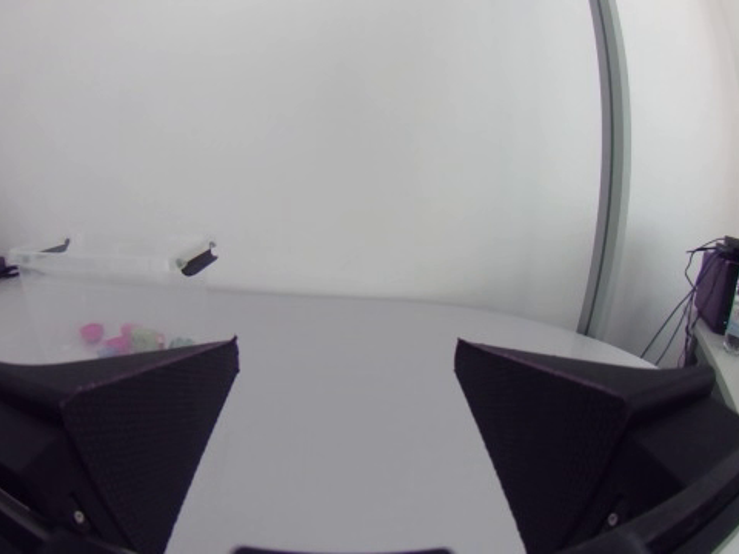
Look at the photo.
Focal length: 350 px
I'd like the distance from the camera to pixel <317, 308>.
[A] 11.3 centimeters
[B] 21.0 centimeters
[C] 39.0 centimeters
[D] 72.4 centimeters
D
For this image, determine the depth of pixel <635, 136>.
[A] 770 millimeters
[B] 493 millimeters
A
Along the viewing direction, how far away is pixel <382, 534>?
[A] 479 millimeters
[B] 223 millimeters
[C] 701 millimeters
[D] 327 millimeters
B
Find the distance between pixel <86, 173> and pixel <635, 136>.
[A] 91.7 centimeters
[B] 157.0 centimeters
B
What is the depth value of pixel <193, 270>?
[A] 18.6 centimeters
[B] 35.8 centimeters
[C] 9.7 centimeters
B
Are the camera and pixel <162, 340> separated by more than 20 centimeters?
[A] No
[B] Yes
B
